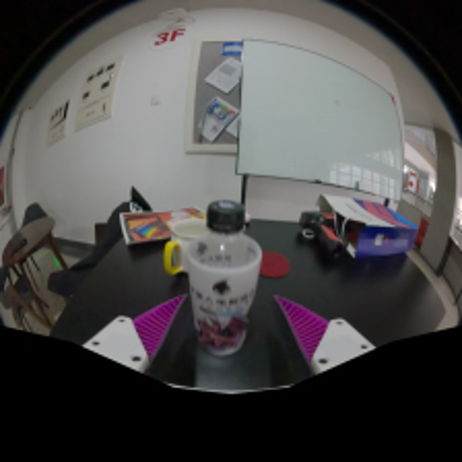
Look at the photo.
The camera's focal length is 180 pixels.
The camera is 9.2 in above the tabletop.
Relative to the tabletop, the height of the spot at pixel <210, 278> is 5.6 in.
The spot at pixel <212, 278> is 5.6 in above the tabletop.
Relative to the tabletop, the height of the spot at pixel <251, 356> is 0.0 in.
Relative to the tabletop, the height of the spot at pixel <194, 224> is 2.9 in.
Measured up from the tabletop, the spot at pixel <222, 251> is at 6.3 in.
